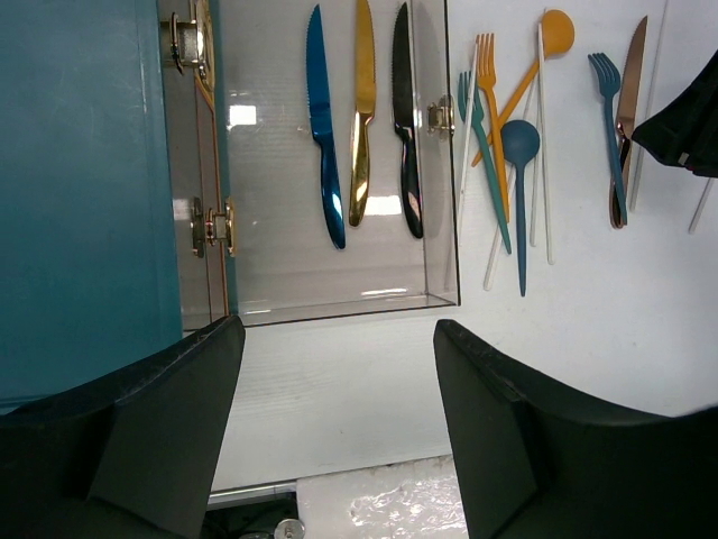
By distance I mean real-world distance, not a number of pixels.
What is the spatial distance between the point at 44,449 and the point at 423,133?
16.16 inches

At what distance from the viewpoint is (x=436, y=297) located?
0.44 metres

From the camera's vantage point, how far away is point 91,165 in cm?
16.5

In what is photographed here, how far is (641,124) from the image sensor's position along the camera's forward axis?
455 mm

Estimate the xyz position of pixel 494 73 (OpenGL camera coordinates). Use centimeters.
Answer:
(13.5, 19.6, -42.2)

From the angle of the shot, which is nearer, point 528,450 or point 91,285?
point 528,450

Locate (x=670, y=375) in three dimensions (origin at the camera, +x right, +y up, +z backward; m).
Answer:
(0.357, -0.112, -0.490)

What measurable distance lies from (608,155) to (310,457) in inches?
17.06

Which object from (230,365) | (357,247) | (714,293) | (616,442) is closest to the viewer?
(616,442)

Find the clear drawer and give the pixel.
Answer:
(281, 271)

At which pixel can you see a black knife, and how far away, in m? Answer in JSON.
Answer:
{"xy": [406, 135], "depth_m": 0.415}

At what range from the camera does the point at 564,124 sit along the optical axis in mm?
441

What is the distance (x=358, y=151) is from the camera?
1.341ft

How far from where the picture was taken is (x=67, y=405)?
0.07 m

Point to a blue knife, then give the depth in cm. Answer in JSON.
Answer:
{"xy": [322, 135], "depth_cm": 40.0}

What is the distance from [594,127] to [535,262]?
0.15 m

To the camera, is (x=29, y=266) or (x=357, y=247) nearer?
(x=29, y=266)

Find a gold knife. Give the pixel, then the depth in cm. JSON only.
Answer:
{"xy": [361, 111], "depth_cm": 40.4}

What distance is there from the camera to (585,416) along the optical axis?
0.07 meters

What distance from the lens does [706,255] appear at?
1.587 feet

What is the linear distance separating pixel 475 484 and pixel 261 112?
1.203ft

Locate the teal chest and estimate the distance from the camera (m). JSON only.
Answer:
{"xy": [79, 202], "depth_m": 0.165}
